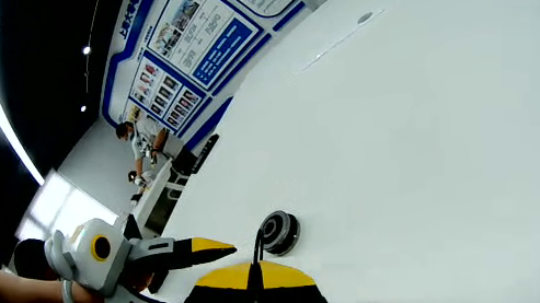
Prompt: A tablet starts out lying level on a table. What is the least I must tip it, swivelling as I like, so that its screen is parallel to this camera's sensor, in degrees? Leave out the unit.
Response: 67

